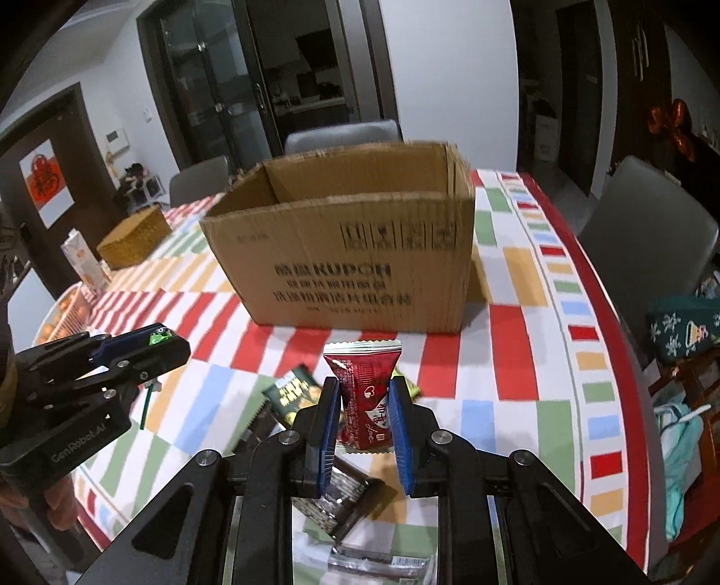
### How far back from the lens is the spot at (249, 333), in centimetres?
31.5 cm.

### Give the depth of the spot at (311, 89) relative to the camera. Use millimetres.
2734 mm.

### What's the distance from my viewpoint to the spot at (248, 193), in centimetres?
28.1 cm.

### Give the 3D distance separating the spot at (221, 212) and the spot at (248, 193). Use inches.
2.2 in.

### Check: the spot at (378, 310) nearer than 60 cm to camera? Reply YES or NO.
YES.

